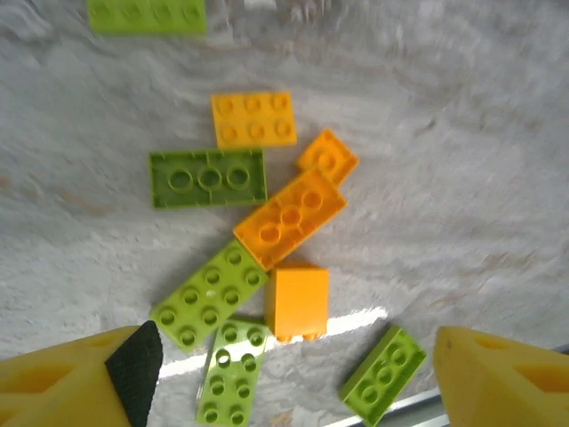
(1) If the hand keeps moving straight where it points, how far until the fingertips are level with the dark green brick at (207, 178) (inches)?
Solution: 4.7 inches.
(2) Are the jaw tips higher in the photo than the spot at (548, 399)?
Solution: Yes.
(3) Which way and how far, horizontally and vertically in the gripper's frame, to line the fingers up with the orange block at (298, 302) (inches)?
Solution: 0.1 inches right and 2.4 inches down.
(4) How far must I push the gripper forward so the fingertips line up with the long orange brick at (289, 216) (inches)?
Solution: 4.7 inches.
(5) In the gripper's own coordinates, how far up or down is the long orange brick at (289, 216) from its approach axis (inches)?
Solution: 0.8 inches down.
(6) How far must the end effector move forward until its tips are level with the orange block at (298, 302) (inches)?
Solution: 3.6 inches.
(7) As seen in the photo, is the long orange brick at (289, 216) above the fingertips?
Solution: Yes.
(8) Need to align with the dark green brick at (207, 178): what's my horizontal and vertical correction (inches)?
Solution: 1.9 inches left and 0.2 inches up.
